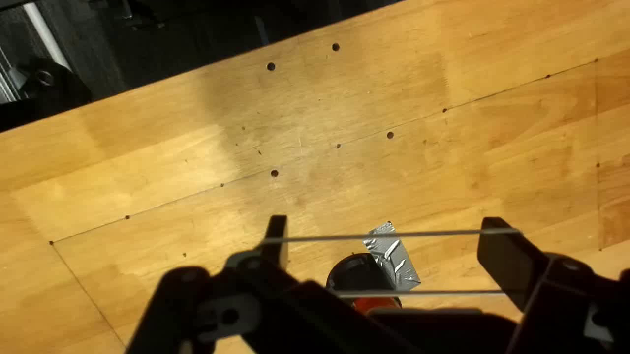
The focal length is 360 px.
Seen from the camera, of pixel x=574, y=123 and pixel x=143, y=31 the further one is pixel x=143, y=31.
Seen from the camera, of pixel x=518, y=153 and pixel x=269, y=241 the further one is pixel x=518, y=153.
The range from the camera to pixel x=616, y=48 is 47 cm.
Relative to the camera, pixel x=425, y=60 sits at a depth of 45 cm.
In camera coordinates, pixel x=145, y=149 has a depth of 44 cm.
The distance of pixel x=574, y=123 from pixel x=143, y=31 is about 115 cm.
